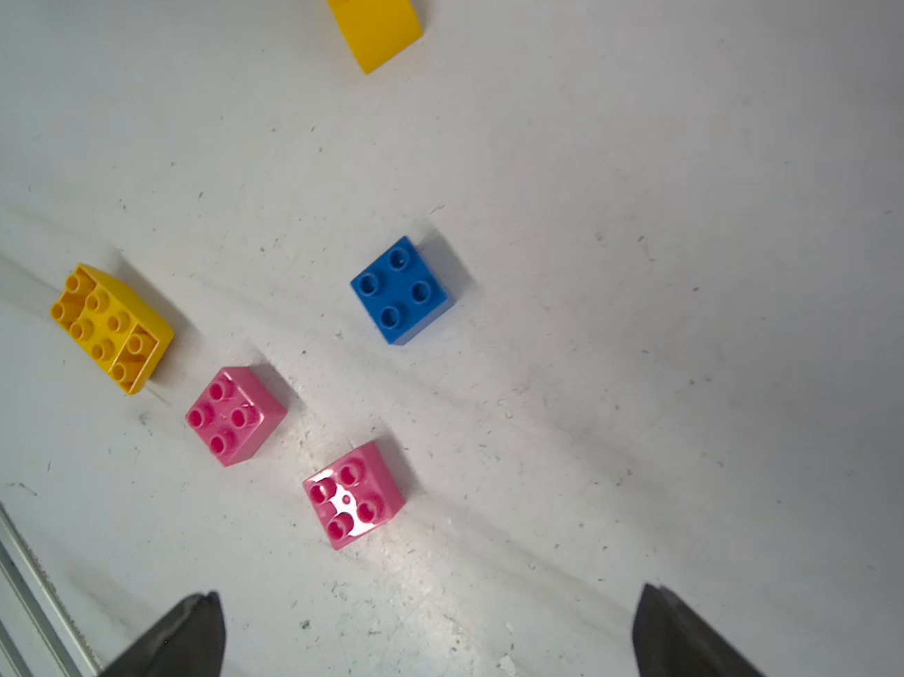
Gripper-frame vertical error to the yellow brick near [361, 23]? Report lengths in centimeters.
11.8 centimeters up in the tool frame.

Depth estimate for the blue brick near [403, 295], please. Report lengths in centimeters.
It's roughly 19.5 centimeters from the lens.

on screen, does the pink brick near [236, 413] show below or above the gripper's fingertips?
The pink brick near [236, 413] appears above the gripper's fingertips in the 2D image.

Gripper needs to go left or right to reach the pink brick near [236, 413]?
For the pink brick near [236, 413], it's left.

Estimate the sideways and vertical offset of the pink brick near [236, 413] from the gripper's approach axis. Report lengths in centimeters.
The alignment correction needed for the pink brick near [236, 413] in the tool frame is 8.6 centimeters to the left and 2.9 centimeters down.

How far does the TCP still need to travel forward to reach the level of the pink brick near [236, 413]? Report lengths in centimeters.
Still 11.4 centimeters.

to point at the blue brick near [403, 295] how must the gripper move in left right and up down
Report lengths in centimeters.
You'd go 1.0 centimeters to the left and 2.1 centimeters up.

